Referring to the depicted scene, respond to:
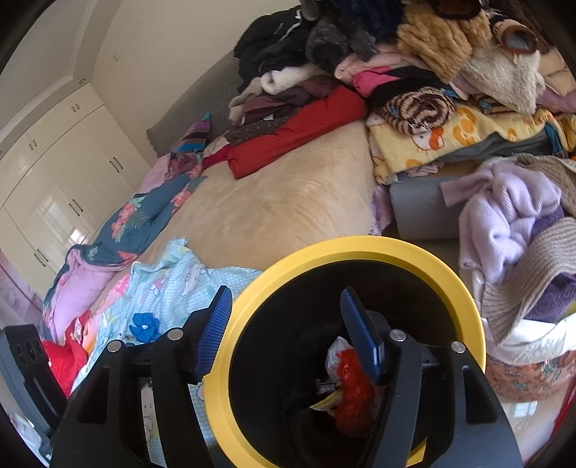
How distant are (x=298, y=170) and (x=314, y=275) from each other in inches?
12.94

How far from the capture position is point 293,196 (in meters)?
0.446

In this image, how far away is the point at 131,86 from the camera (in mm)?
1578

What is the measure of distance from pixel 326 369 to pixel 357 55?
0.752 meters

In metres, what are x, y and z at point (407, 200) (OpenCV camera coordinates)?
(0.352, -0.104, 0.571)

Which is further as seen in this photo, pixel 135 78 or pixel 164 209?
pixel 135 78

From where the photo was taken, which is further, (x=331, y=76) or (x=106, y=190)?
(x=106, y=190)

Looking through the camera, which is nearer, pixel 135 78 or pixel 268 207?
pixel 268 207

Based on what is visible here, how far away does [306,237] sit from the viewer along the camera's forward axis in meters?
0.392

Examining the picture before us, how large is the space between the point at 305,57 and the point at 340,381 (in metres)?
0.877

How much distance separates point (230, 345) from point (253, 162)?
0.586m

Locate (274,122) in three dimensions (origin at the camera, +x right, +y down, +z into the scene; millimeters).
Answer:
(-43, -392, 689)

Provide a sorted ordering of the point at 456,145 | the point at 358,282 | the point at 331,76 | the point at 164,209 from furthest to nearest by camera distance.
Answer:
the point at 164,209, the point at 331,76, the point at 456,145, the point at 358,282

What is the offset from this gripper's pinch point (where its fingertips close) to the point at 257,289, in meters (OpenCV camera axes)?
(-0.037, 0.028, 0.132)

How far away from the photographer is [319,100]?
617 millimetres

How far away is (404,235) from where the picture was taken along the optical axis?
65.8 centimetres

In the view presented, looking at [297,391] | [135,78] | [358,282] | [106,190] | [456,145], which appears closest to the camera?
[358,282]

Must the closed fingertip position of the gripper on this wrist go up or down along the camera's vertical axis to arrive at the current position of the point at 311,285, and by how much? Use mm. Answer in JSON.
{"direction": "down", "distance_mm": 24}

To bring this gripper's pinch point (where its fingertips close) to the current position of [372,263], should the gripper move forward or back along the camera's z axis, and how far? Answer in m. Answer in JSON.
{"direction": "forward", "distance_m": 0.097}

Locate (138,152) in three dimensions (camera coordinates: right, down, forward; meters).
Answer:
(-2.078, -1.184, 2.424)

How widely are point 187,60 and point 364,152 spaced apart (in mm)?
1735

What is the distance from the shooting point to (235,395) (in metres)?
0.191

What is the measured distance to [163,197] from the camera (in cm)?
95.5

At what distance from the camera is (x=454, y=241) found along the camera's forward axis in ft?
1.805

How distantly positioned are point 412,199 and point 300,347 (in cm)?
50.7

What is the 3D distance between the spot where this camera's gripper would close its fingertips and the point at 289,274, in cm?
13.4

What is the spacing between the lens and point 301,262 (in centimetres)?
26.0
